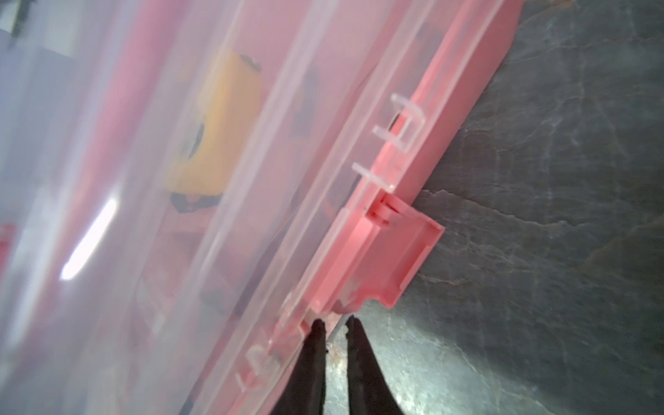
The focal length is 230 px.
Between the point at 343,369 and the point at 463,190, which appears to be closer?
the point at 343,369

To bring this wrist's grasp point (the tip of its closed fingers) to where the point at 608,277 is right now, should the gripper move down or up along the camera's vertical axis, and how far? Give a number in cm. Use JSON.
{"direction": "up", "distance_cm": 2.4}

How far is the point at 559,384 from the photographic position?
0.305 ft

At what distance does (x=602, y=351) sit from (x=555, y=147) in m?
0.077

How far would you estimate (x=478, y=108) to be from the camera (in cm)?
11.9

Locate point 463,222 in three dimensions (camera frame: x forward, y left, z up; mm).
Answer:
(116, -65, -9)

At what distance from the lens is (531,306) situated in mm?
100

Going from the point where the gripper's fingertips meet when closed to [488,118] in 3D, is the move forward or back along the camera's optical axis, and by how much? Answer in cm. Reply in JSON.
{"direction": "forward", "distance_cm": 2.1}

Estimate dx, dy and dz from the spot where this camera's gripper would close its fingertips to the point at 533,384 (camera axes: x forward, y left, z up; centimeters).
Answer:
(0.2, -8.3, -2.0)

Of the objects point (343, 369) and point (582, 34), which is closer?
point (343, 369)

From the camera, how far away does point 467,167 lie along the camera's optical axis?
118 millimetres

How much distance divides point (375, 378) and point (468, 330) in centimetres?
7.1

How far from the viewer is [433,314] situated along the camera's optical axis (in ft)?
0.386

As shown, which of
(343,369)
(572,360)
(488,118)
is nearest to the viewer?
(343,369)

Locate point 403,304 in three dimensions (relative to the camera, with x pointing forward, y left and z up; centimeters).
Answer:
(12.5, -3.8, -5.1)

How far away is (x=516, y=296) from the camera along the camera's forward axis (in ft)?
0.337

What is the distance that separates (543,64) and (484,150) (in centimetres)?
4.3

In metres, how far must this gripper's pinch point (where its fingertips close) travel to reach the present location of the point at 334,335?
0.026

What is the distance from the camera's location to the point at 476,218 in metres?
0.114

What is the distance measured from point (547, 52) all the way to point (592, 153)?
48 millimetres

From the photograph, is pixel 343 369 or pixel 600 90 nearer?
pixel 343 369

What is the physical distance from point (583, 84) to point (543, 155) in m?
0.031

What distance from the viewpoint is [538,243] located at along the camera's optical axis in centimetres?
10.1

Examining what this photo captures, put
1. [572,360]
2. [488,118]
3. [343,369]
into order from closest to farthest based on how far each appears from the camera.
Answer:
1. [343,369]
2. [572,360]
3. [488,118]

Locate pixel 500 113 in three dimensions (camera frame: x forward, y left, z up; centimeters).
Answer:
(11.4, -8.2, 4.1)

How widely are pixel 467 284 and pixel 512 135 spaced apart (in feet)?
0.228

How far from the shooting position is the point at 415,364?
0.391 feet
